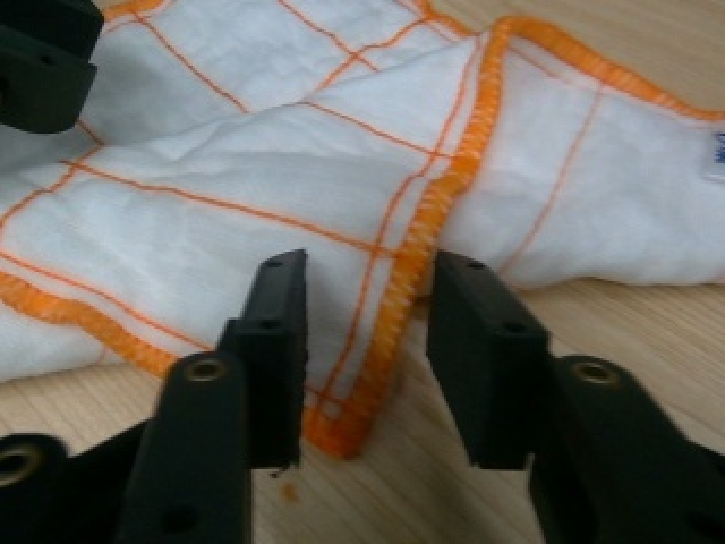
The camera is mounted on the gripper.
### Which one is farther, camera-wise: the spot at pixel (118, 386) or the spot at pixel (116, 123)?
I think the spot at pixel (116, 123).

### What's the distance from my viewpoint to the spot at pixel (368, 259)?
Its depth is about 118 mm.

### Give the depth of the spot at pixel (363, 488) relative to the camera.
Around 109 mm.

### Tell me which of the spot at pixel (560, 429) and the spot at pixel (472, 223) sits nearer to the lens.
the spot at pixel (560, 429)

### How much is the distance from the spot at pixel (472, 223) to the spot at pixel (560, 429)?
Around 71 mm.

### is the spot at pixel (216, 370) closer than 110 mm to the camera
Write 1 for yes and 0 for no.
1

